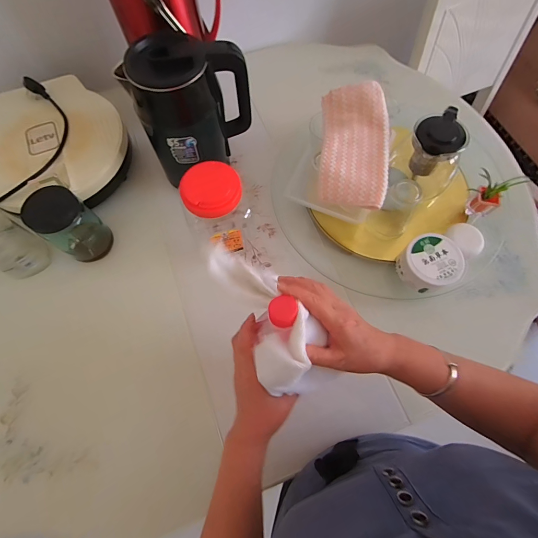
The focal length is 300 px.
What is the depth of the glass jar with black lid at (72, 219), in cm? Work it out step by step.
Edges: (30, 195), (108, 253)
Physical size ≈ 17.4 cm
Size in the image = √((108 - 30)² + (253 - 195)²) = 97 px
Depth = focal length × physical size / size in the image = 300 × 17.4 / 97 = 53.8 cm
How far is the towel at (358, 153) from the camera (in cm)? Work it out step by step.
Edges: (360, 83), (354, 208)
Physical size ≈ 21.6 cm
Size in the image = √((360 - 354)² + (208 - 83)²) = 125 px
Depth = focal length × physical size / size in the image = 300 × 21.6 / 125 = 51.8 cm
